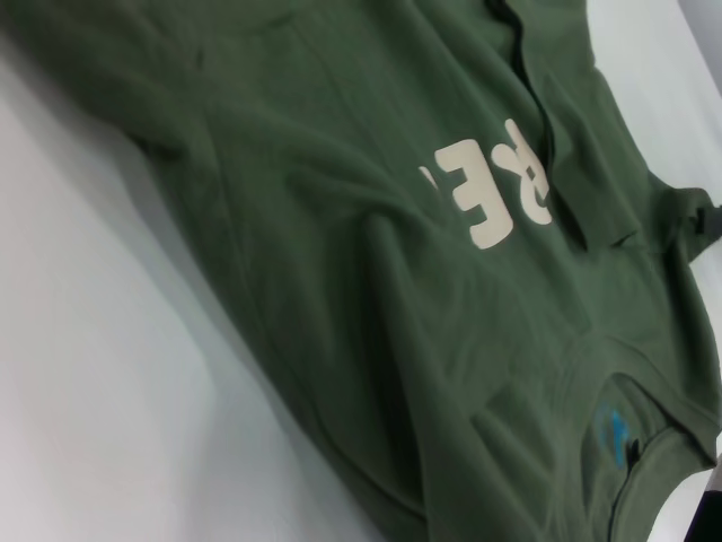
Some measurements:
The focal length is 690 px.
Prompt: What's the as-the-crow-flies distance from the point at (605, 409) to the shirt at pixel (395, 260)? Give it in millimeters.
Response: About 186 mm

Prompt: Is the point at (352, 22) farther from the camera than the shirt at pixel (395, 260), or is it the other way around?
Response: The point at (352, 22)

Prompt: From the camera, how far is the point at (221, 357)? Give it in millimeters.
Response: About 208 mm

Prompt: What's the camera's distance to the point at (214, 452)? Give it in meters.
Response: About 0.196 m

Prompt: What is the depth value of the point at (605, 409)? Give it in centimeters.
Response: About 36.4 cm

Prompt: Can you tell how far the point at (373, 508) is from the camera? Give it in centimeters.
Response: About 22.8 cm

